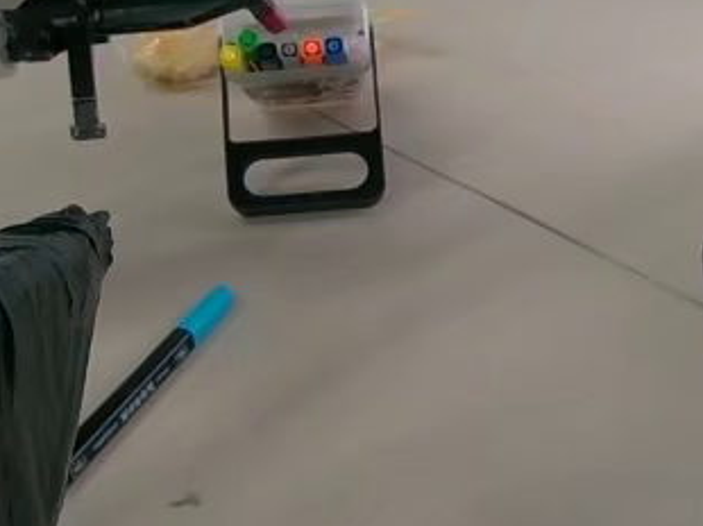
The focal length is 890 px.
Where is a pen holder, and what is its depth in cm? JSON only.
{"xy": [314, 69], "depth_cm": 40.9}
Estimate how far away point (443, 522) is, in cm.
25.9
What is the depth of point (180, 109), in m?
0.55
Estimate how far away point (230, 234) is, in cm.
41.5
